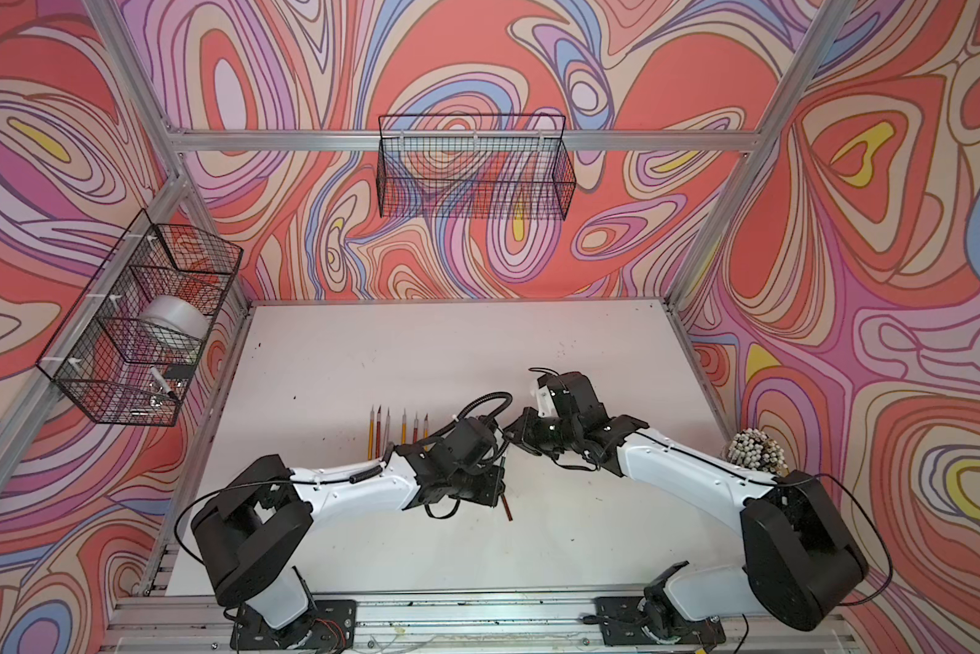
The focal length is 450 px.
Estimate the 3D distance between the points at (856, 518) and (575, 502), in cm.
43.6
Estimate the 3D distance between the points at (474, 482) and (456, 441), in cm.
10.2
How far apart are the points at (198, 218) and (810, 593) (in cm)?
120.6
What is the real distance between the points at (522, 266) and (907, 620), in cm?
92.8
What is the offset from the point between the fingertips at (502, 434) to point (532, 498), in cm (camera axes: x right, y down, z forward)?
6.2, 13.2, 2.5
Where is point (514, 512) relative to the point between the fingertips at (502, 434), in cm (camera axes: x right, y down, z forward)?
2.6, 15.6, 1.4
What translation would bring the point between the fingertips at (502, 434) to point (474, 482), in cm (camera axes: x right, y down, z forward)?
-6.5, 4.9, -14.6
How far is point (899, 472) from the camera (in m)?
0.65
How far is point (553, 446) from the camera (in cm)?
75.2
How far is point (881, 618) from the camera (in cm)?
68.8
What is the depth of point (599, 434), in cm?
64.6
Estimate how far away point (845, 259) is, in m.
0.74
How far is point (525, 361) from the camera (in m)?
1.10
